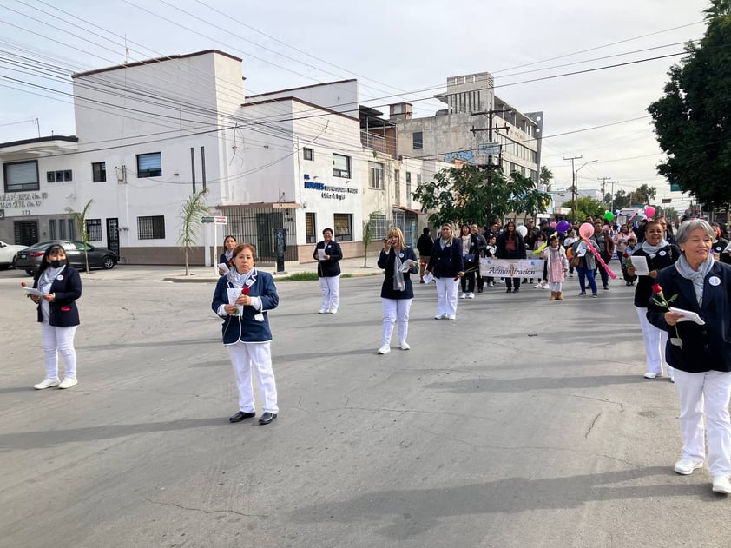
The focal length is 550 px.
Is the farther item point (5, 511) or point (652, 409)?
point (652, 409)

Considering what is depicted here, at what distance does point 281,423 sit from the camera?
541cm

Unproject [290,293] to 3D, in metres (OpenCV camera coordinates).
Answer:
(-2.31, 0.62, 17.09)

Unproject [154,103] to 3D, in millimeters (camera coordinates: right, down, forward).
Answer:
(-11608, -9382, 30594)

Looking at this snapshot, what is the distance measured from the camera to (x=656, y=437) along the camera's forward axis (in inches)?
189

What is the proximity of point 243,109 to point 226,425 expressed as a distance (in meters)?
26.9

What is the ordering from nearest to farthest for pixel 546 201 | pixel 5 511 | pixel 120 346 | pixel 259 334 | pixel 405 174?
pixel 5 511 < pixel 259 334 < pixel 120 346 < pixel 546 201 < pixel 405 174

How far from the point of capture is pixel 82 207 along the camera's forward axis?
33562 mm

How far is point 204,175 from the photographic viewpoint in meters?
29.4

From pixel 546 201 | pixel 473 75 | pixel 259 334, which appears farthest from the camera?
pixel 473 75

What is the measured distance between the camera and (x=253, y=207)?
28.8m

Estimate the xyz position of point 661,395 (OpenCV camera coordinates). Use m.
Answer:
(3.19, 1.31, 6.00)

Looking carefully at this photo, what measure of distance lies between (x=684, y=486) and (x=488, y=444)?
1456mm

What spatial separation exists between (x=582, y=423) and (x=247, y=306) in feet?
11.0

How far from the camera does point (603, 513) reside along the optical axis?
355 centimetres

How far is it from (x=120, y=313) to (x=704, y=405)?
13070 mm

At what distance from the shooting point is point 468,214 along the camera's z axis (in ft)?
73.3

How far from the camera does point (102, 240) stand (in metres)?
33.2

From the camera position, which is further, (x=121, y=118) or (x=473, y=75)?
(x=473, y=75)

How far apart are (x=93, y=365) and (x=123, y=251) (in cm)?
2578

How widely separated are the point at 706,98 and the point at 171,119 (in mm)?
28510

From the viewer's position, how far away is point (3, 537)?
352cm
